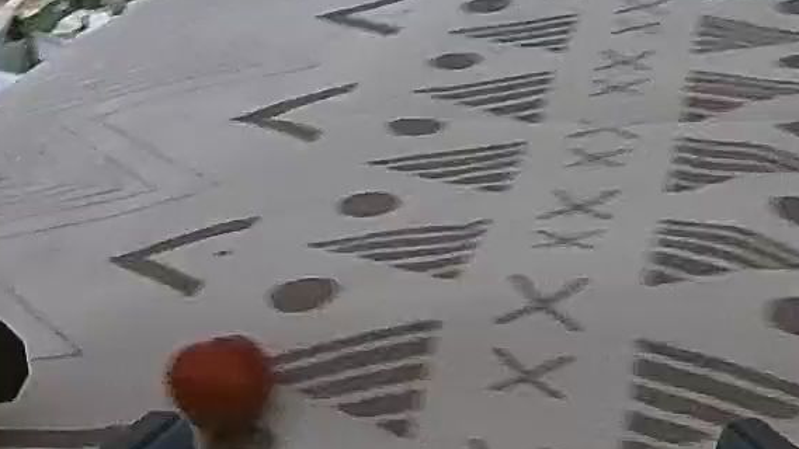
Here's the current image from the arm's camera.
Suppose you stand behind the camera facing the same way. Which shoulder, right or left, is the small red apple @ x=221, y=382 farther from?
(1) right
(2) left
1
Where would you grab the cloth @ x=532, y=230, its right or left side, to pull it out toward the nearest side edge of the image?
(1) left
(2) right
2
